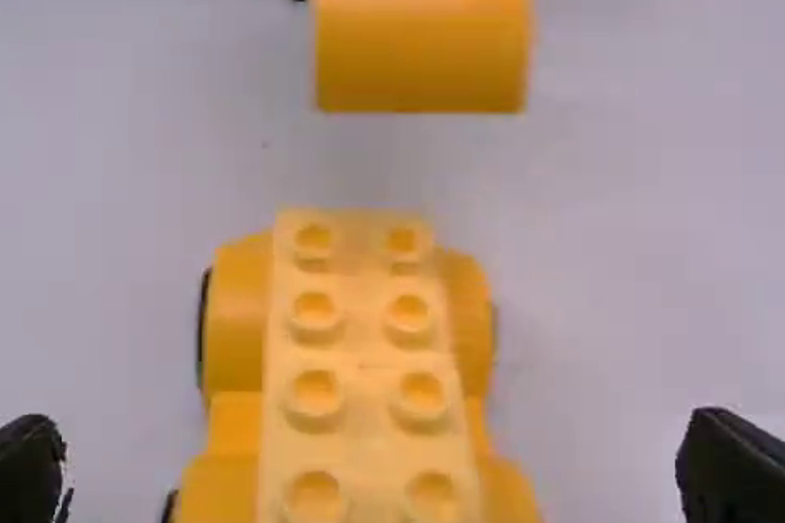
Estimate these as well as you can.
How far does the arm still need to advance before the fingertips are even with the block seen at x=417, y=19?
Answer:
25 mm
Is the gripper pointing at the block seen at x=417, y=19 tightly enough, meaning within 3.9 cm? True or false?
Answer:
false
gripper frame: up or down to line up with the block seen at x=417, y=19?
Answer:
up
